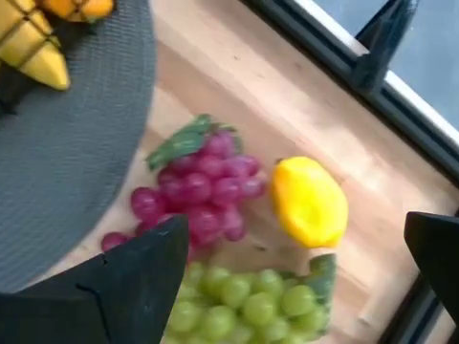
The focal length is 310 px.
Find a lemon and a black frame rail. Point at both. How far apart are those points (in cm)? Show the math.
Lemon: at (312, 200), depth: about 20.8 cm
Black frame rail: at (398, 109), depth: about 25.7 cm
Difference in the image plane: about 10.5 cm
Depth difference = 25.7 - 20.8 = 4.9 cm
Straight-line distance = sqrt(difference in the image plane^2 + depth difference^2) = sqrt(10.5^2 + 4.9^2) = 11.6 cm
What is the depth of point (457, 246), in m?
0.08
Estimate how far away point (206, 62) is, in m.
0.24
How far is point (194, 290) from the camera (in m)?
0.19
